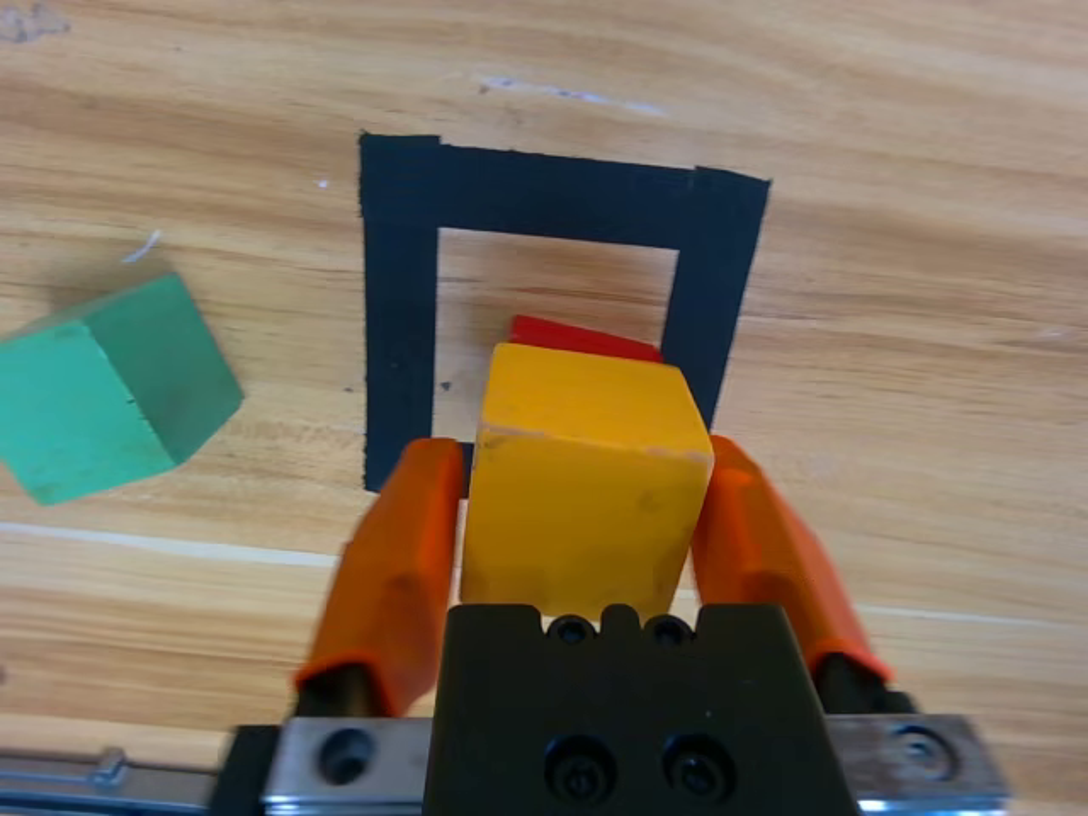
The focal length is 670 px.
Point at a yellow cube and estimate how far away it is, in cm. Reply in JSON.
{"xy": [587, 485], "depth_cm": 12.0}
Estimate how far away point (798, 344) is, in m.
0.184
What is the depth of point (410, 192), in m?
0.168
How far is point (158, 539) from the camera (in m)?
0.217
